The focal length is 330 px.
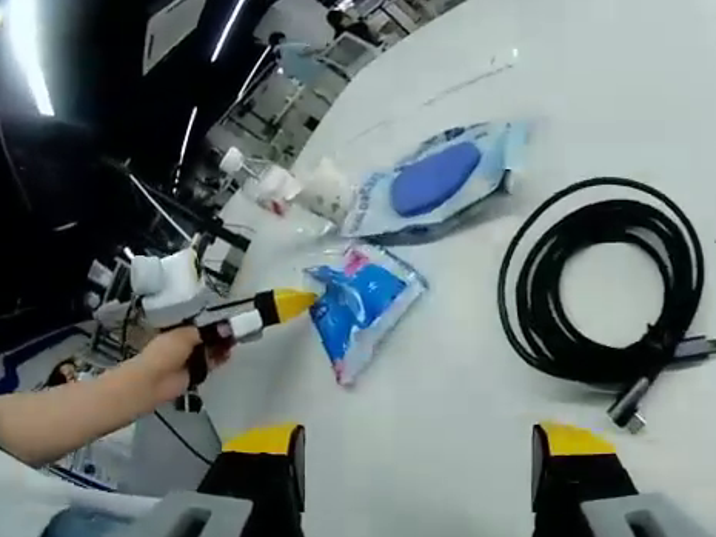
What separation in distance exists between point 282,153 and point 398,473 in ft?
17.11

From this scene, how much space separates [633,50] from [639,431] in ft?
1.04

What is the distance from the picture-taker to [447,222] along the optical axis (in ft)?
0.80

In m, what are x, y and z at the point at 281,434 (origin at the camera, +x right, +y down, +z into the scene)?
(-0.027, 0.054, 0.096)

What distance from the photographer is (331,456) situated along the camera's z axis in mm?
236

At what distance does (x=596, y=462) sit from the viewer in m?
0.06

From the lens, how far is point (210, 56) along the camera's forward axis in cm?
406.5

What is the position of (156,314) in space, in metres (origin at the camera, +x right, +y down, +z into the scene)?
(-0.203, 0.042, 0.277)

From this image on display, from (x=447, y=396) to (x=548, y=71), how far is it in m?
0.32

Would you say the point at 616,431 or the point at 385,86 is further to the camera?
the point at 385,86

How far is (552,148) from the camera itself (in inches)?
7.98

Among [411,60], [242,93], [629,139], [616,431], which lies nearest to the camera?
[616,431]

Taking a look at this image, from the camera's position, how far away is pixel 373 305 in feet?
0.87

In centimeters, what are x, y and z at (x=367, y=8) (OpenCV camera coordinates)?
(-3.8, -272.8, 261.3)

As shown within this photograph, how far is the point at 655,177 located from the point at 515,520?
20.8 centimetres

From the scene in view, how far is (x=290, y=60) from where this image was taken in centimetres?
310.0

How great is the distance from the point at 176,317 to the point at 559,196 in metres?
0.33

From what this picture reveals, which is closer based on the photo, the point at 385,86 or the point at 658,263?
the point at 658,263

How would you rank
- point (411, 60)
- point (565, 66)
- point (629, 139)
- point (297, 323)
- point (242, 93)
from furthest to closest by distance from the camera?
1. point (242, 93)
2. point (411, 60)
3. point (297, 323)
4. point (565, 66)
5. point (629, 139)

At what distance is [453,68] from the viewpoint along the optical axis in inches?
16.71

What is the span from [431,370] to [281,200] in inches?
11.73

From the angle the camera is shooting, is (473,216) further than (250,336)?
No

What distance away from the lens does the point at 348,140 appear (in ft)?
2.03
